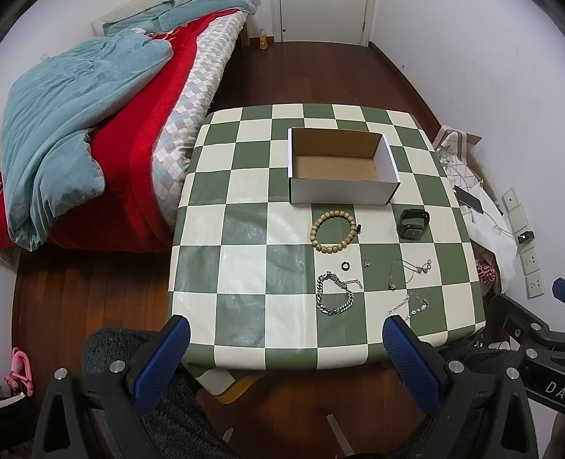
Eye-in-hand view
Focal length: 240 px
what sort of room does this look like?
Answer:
a bedroom with a dark wood floor
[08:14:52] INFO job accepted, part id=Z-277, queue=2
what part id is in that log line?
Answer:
Z-277
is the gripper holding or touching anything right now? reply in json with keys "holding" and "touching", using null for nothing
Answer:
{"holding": null, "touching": null}
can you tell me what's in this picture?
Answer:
it's a view down onto a green and cream checkered table with an open cardboard box, a beaded bracelet, a silver chain and some other small bits on it, next to a bed with red and blue bedding, with dark robot parts along the bottom and right.
How far into the scene is the surface at (277, 227), counting from the camera? Give it in inches. Roughly is fine. Return JSON.
Answer:
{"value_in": 15}
